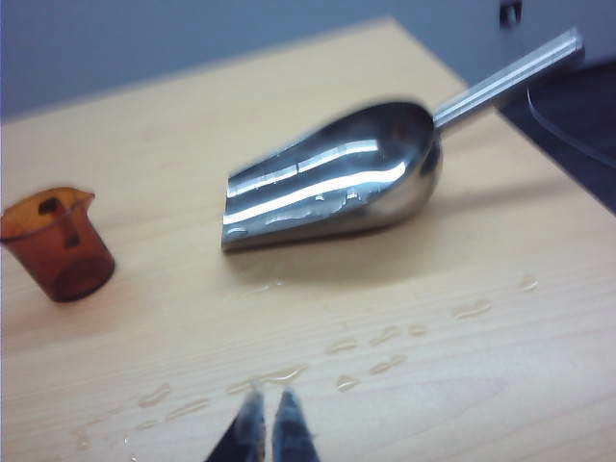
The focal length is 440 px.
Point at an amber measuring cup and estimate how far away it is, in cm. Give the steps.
Location: (57, 245)
Endpoints: (39, 191), (72, 301)
Size in pixels = √((72 − 39)² + (301 − 191)²) = 115 px
Physical size ≈ 8.1 cm
Depth = focal length × physical size ÷ size in pixels = 440 × 8.1 ÷ 115 = 31.0 cm
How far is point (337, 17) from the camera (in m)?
1.59
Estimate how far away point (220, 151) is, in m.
0.44
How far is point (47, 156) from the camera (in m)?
0.52
